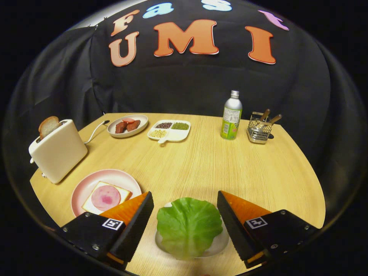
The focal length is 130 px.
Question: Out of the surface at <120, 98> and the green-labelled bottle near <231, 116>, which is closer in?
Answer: the green-labelled bottle near <231, 116>

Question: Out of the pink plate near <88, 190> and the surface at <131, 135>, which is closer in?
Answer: the pink plate near <88, 190>

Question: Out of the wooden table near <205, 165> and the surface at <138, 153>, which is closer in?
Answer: the wooden table near <205, 165>

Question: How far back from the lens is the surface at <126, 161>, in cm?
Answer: 36cm

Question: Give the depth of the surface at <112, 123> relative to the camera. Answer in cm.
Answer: 55cm

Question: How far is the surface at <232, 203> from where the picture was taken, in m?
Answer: 0.10m

